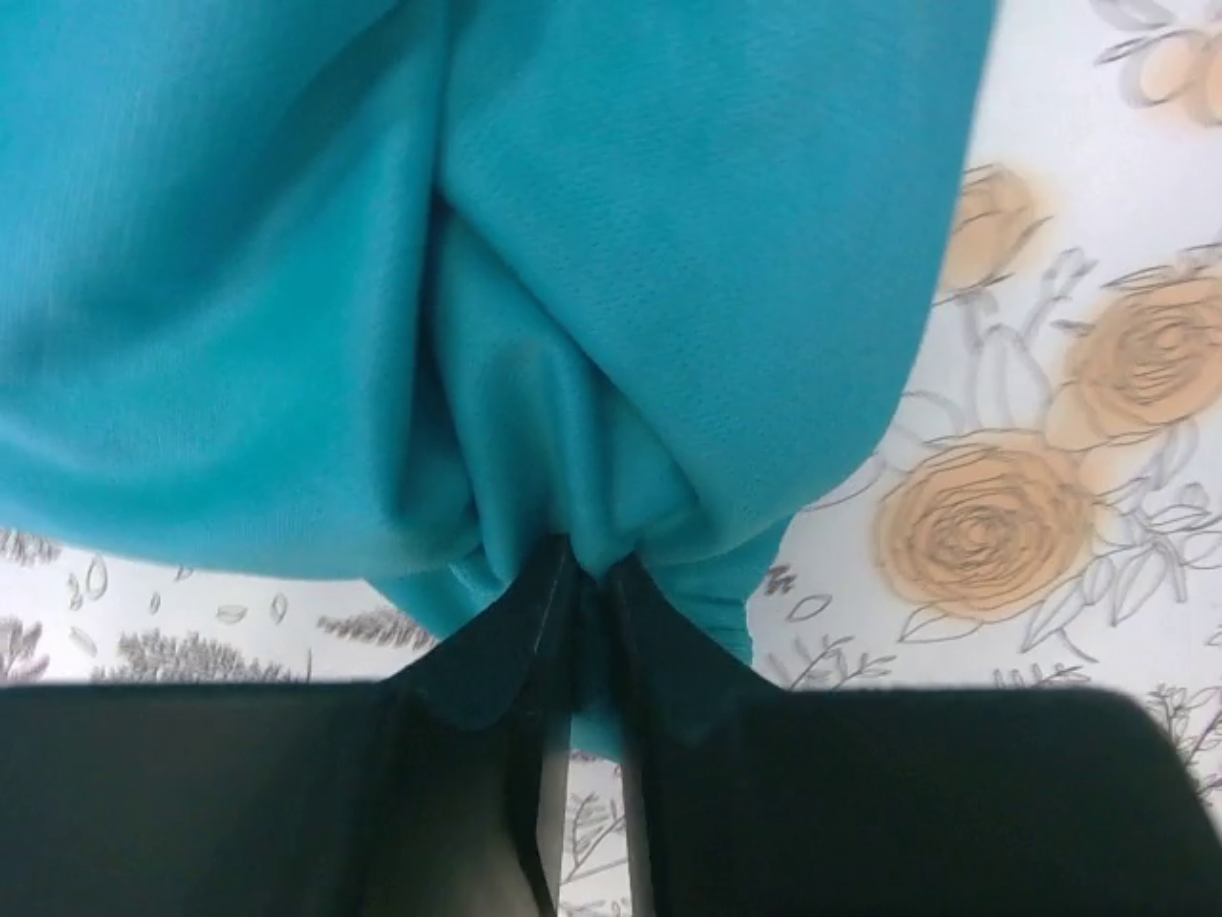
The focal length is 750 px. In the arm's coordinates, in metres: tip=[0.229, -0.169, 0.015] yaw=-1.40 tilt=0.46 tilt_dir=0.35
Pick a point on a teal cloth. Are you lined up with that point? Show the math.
Teal cloth: at (388, 291)
Where the gripper would land: (589, 555)
Offset right in the image ≈ -0.029 m
Offset up in the image ≈ 0.056 m
Image right, in the arm's axes = (cos(yaw), sin(yaw)) = (cos(-1.40), sin(-1.40)) = (0.170, -0.985)
Image up, in the arm's axes = (-sin(yaw), cos(yaw)) = (0.985, 0.170)
Move = offset right · image right + offset up · image up = -0.029 · (0.170, -0.985) + 0.056 · (0.985, 0.170) = (0.050, 0.038) m
Goal = tip + move = (0.229, -0.169) + (0.050, 0.038) = (0.279, -0.131) m
Length of the move = √(0.050² + 0.038²) = 0.063 m
Lined up (within 0.02 m)? 0.063 ≥ 0.02, so no
